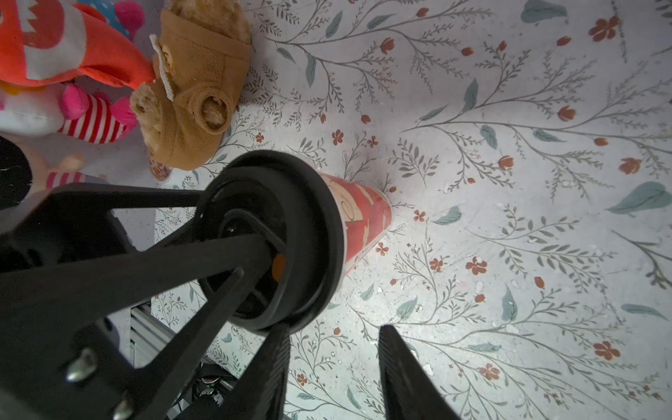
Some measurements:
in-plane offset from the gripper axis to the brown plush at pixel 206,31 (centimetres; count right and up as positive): [-15.2, 13.6]
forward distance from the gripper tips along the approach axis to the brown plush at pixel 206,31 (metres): 0.268
